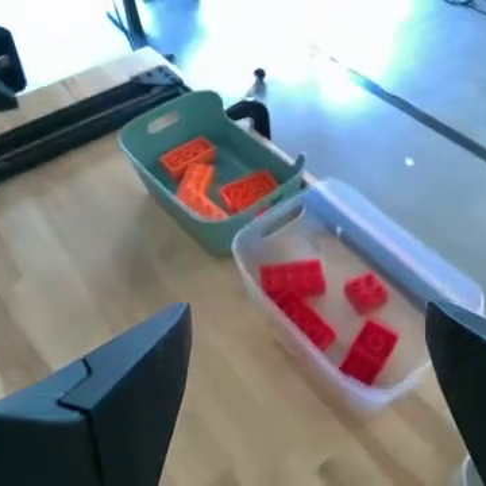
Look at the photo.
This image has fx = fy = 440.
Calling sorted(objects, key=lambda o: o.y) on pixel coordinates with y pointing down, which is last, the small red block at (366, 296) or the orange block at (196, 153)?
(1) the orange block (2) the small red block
(2)
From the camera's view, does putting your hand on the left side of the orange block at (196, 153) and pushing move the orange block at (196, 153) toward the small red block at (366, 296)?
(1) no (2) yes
(2)
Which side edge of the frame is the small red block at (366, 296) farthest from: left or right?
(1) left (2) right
(1)
